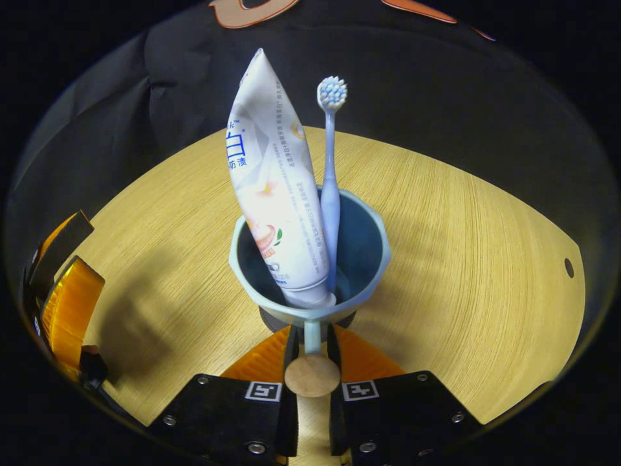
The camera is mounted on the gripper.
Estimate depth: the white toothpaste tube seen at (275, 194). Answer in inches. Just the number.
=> 3.7
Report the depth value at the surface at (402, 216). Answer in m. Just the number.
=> 0.271
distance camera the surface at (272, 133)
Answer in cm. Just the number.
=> 8.8
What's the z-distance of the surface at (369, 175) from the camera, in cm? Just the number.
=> 33.7
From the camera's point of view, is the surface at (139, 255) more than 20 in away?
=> no
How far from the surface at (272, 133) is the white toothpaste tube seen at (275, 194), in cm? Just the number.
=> 3.5
